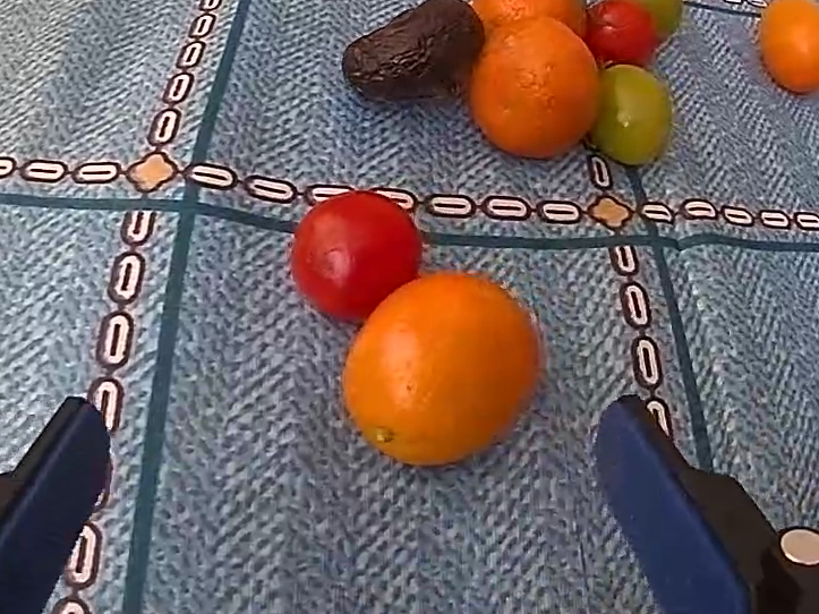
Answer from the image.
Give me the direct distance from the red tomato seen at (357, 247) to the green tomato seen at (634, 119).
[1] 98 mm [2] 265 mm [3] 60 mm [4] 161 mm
[1] 98 mm
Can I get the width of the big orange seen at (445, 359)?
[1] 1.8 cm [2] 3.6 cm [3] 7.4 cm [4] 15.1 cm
[2] 3.6 cm
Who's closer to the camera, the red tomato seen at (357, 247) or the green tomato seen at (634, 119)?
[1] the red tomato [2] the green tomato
[1] the red tomato
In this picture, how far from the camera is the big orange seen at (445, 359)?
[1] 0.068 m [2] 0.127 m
[2] 0.127 m
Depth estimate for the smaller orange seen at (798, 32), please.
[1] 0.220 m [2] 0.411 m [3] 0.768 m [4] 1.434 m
[1] 0.220 m
